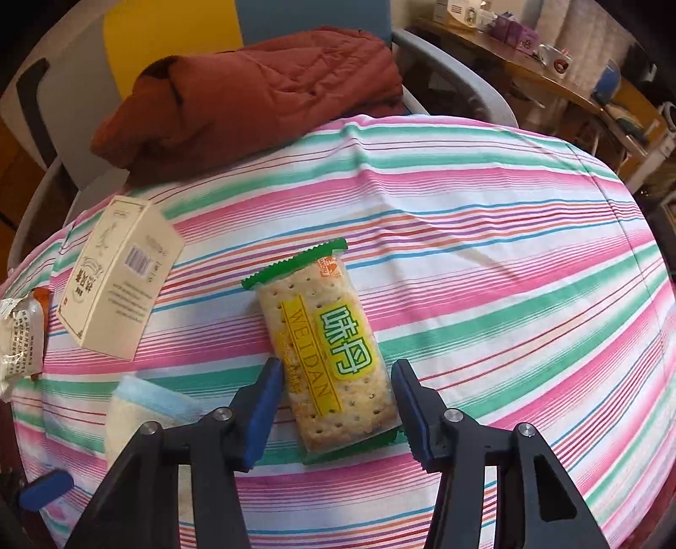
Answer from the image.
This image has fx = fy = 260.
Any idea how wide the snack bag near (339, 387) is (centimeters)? 4.2cm.
